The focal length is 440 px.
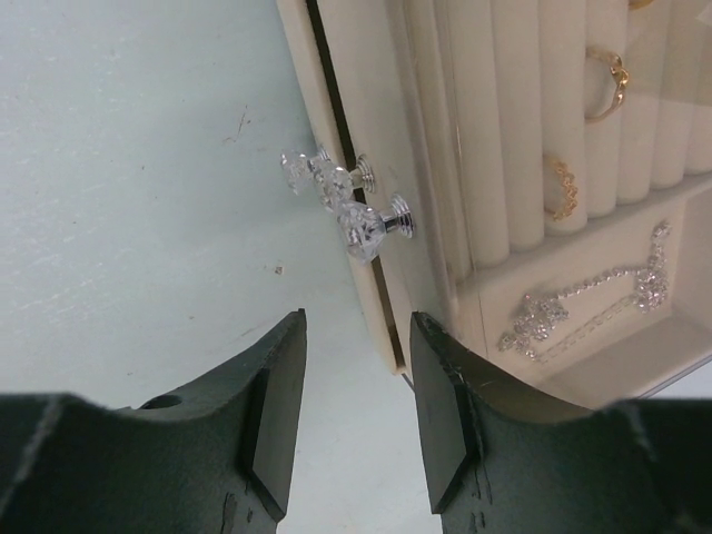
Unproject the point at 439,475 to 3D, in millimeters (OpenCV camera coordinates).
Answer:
(18, 46, 97)

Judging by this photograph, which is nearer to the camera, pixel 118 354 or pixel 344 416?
pixel 118 354

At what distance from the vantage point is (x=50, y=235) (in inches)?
6.22

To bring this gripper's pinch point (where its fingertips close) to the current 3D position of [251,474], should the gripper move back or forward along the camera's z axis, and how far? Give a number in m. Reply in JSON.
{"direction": "back", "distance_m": 0.073}

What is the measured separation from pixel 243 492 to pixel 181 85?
143 millimetres

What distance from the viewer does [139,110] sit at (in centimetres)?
15.2

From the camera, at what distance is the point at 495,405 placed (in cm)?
7.1

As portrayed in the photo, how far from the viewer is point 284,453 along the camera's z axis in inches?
4.23

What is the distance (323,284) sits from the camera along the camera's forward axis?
222mm

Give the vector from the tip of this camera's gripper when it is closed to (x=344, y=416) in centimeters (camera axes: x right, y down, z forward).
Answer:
(-0.9, 7.3, 11.7)

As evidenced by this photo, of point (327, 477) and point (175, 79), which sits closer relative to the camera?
point (175, 79)

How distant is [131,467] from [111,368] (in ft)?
0.588

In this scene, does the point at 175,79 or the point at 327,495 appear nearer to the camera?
the point at 175,79

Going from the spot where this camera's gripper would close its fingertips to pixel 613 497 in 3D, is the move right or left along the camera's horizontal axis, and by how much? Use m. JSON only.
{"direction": "right", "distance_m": 0.023}

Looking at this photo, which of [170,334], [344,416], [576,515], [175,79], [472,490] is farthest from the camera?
[344,416]

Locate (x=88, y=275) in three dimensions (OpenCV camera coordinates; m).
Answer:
(-0.108, 0.002, 0.171)

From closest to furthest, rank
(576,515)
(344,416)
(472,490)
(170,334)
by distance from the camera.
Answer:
(576,515)
(472,490)
(170,334)
(344,416)

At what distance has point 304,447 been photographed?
0.265 m

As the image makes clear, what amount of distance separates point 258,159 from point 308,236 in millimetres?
43

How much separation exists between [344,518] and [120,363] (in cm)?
20.0

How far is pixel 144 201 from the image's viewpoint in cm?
16.5

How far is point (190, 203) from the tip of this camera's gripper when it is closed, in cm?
8.3

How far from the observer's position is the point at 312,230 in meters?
0.208

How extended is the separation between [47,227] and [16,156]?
2.6 centimetres

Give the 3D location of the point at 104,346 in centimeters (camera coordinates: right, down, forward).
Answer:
(-11.4, 3.4, 19.1)

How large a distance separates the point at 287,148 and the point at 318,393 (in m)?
0.139

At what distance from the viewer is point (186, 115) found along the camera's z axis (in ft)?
0.528
